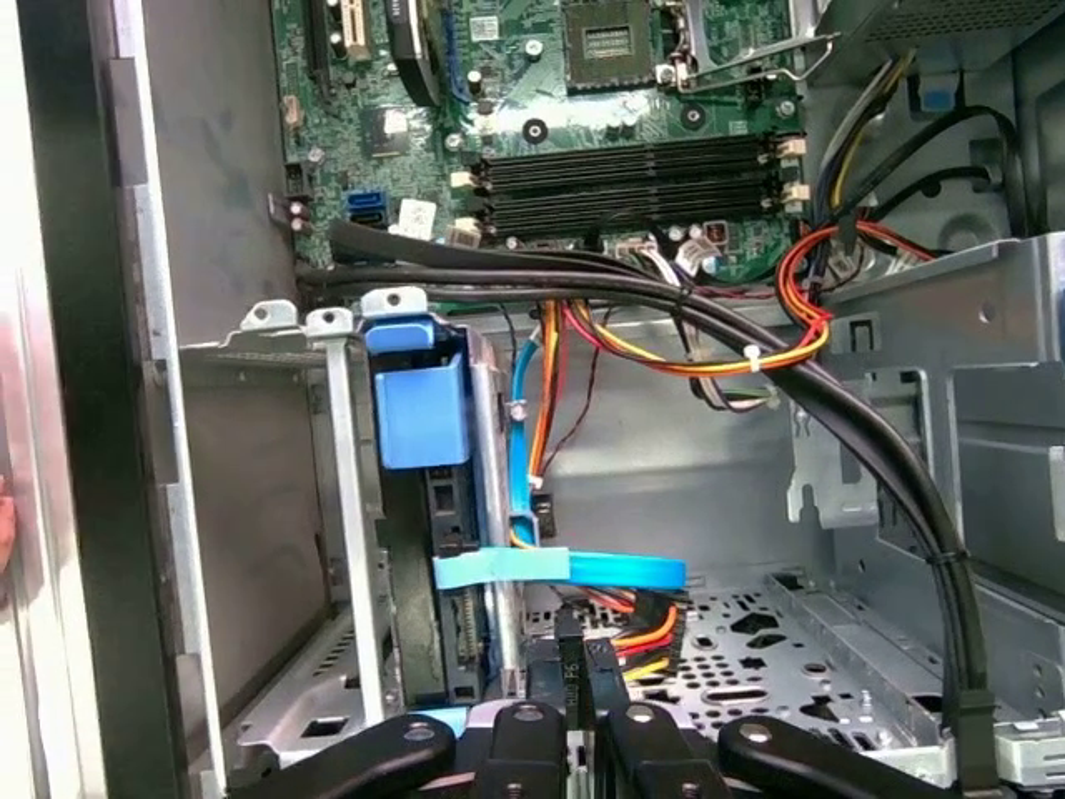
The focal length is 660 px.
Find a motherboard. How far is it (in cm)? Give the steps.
Pixel: (478, 124)
Edges: (285, 141), (794, 141)
Size in the image = 794 - 285 = 509 px
True size ≈ 23.7 cm
Depth = focal length × true size / size in the image = 660 × 23.7 / 509 = 30.7 cm
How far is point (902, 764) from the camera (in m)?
0.164
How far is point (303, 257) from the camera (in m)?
0.313
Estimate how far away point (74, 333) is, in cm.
16.0
